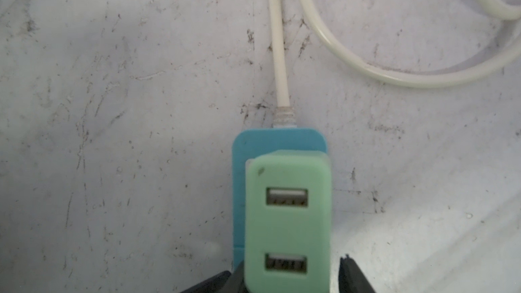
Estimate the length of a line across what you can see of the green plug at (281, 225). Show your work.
Actual size ≈ 2.5 cm
Endpoints: (245, 225), (330, 227)
Size in the image = √((330 - 245)² + (227 - 225)²) = 85 px
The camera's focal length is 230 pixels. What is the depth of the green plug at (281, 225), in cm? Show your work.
Distance = focal length × actual size / size in the image = 230 × 2.5 / 85 = 6.8 cm
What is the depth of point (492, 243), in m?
0.14
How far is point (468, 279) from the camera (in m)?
0.14
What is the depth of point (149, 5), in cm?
15.1
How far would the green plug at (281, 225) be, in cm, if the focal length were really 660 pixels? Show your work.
Distance = focal length × actual size / size in the image = 660 × 2.5 / 85 = 19.4 cm
